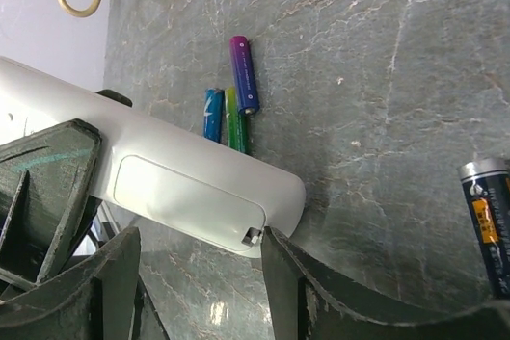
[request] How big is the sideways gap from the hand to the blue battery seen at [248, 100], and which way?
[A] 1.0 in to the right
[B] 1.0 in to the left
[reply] A
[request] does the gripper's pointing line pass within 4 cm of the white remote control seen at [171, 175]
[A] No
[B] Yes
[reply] B
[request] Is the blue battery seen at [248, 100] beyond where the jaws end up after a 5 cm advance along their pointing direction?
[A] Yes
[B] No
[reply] A
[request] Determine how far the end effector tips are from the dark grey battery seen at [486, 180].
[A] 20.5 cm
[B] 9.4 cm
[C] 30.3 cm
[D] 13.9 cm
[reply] B
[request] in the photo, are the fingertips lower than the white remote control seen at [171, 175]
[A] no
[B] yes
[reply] B
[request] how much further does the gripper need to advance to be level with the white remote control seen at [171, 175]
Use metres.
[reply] 0.015 m.
